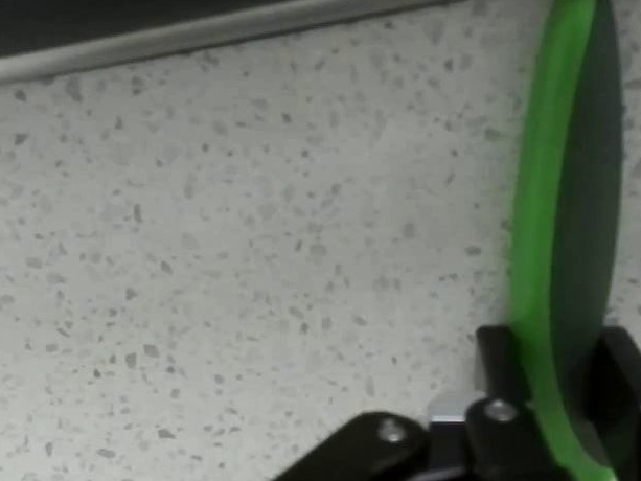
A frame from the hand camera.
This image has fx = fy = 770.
pixel (x=569, y=261) camera distance: 6in
pixel (x=582, y=139) camera distance: 5in
pixel (x=527, y=292) camera distance: 6in
pixel (x=591, y=38) camera distance: 5in
pixel (x=634, y=95) camera distance: 6in
pixel (x=530, y=363) camera distance: 6in
pixel (x=489, y=123) camera range: 6in
